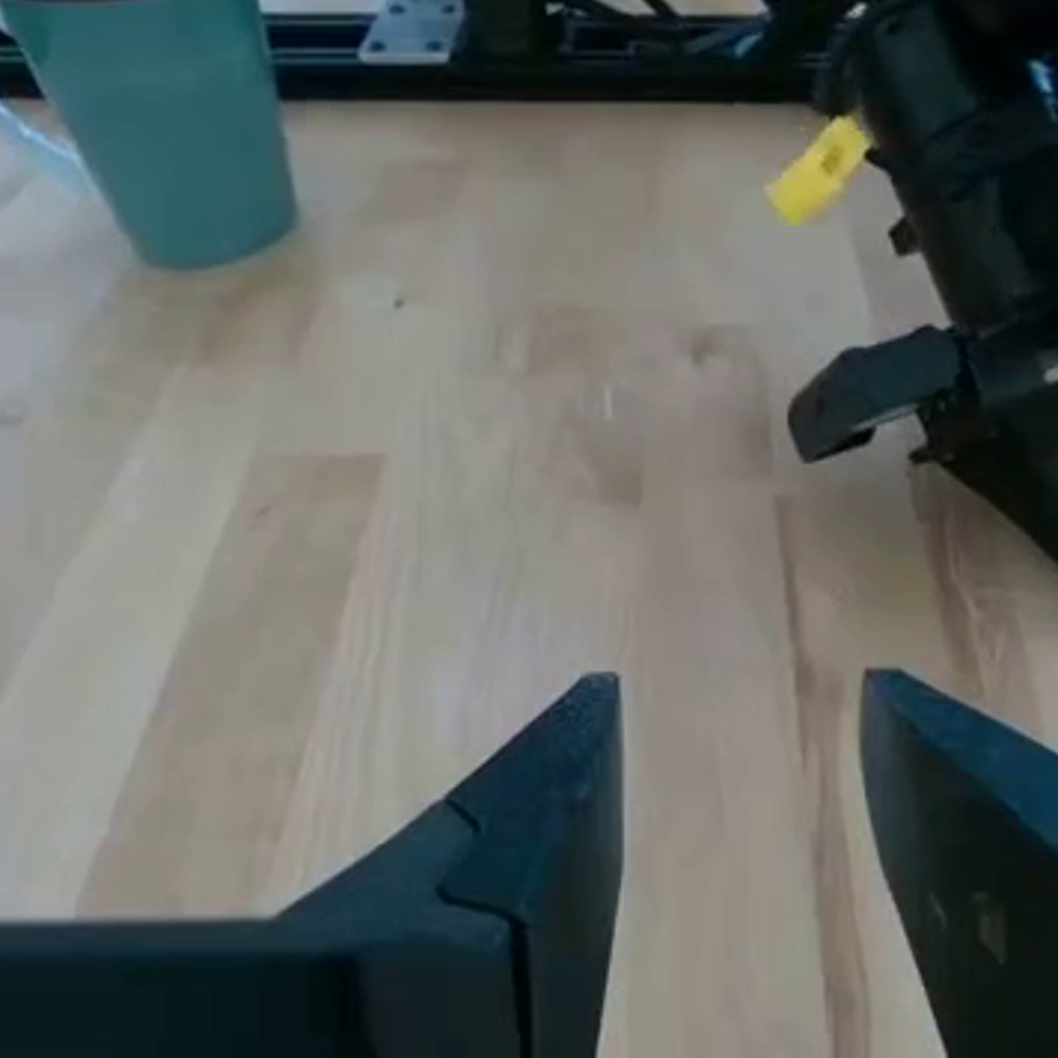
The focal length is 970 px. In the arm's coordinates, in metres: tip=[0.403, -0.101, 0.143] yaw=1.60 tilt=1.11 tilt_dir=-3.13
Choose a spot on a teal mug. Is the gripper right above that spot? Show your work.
Teal mug: at (147, 57)
Going straight down, the gripper lands: below the picture
Offset right in the picture ≈ -0.196 m
Offset up in the picture ≈ 0.312 m
Picture right, in the arm's axes = (cos(yaw), sin(yaw)) = (cos(1.60), sin(1.60)) = (-0.029, 1.000)
Picture up, in the arm's axes = (-sin(yaw), cos(yaw)) = (-1.000, -0.029)
Move = offset right * picture right + offset up * picture up = -0.196 * (-0.029, 1.000) + 0.312 * (-1.000, -0.029) = (-0.306, -0.205) m
New position = tip + move = (0.403, -0.101) + (-0.306, -0.205) = (0.097, -0.306) m
Length of the move = sqrt((-0.306)^2 + (-0.205)^2) = 0.368 m
Lined up (within 0.02 m)? 0.368 >= 0.02, so no
